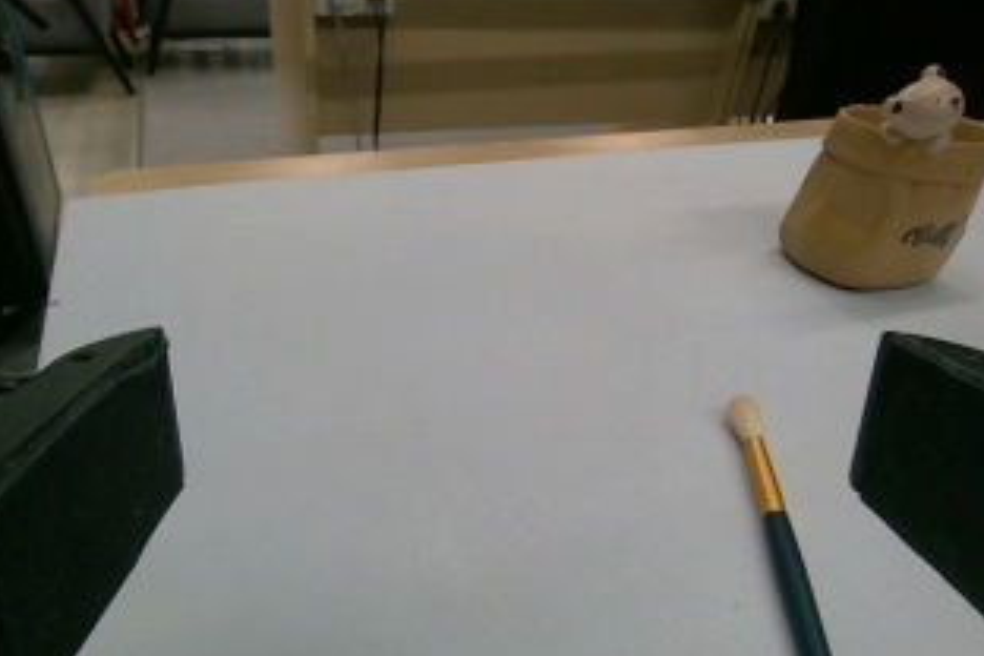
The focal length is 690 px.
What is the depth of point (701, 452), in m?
0.240
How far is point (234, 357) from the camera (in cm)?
27.1
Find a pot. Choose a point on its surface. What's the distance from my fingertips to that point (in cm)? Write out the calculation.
Where the fingertips would meet: pixel (504, 352), depth ≈ 11.2 cm
Pot: pixel (890, 200), depth ≈ 32.1 cm
Ahead = object depth - fingertip depth = 32.1 - 11.2 = 20.9 cm
Right of the fingertips ≈ 20.2 cm
Down from the fingertips ≈ -6.8 cm
Straight-line distance = √(ahead² + right² + down²) = √(20.9² + 20.2² + (-6.8)²) = 29.9 cm
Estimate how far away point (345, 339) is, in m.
0.286
